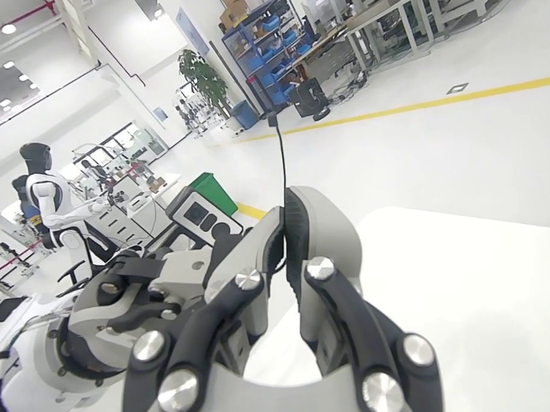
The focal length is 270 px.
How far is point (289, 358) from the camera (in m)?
0.39
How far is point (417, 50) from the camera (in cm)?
314.7
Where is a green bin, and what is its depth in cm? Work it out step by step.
Pixel: (205, 184)
Opposite edges: (197, 177), (237, 210)
Size in the image = sqrt((237 - 197)**2 + (210 - 177)**2) = 52 px
True size ~ 49.8 cm
Depth = focal length * true size / size in the image = 270 * 49.8 / 52 = 258.6 cm
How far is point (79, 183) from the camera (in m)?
5.48
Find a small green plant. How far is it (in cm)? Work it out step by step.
Pixel: (195, 69)
Opposite edges: (180, 55), (228, 103)
Size in the image = sqrt((228 - 180)**2 + (103 - 55)**2) = 68 px
True size ~ 120.2 cm
Depth = focal length * true size / size in the image = 270 * 120.2 / 68 = 477.3 cm
